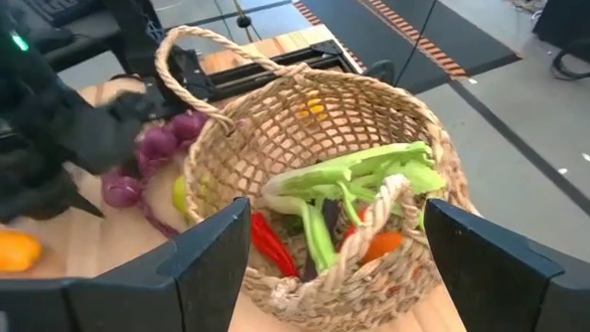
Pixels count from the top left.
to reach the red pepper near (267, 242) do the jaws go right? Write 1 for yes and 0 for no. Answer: 0
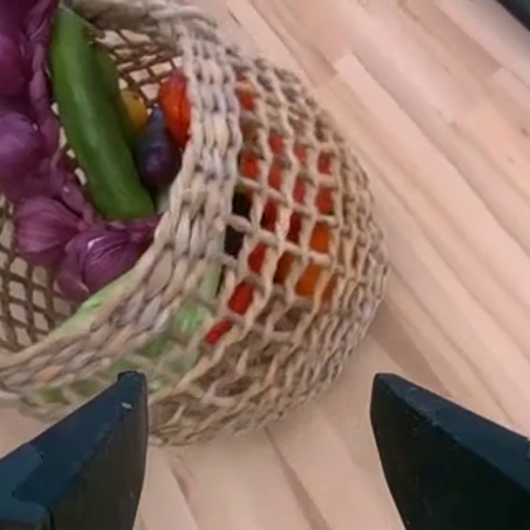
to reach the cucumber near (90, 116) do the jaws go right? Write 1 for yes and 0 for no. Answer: 0
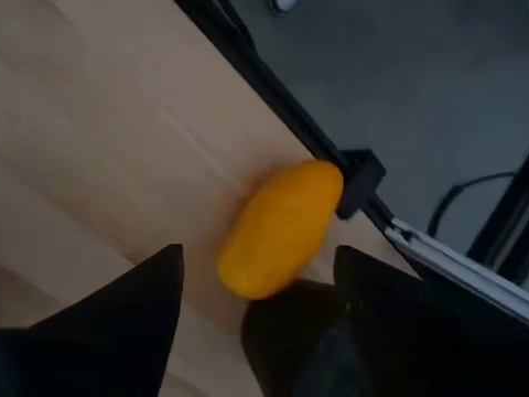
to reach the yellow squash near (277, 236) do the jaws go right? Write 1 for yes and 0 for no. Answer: 1
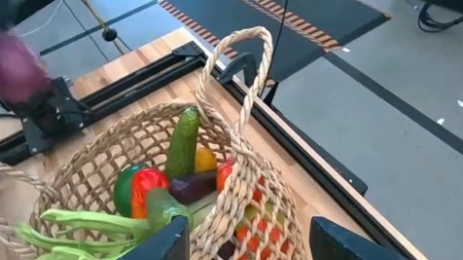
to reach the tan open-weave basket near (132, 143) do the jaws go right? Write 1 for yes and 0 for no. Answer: 0
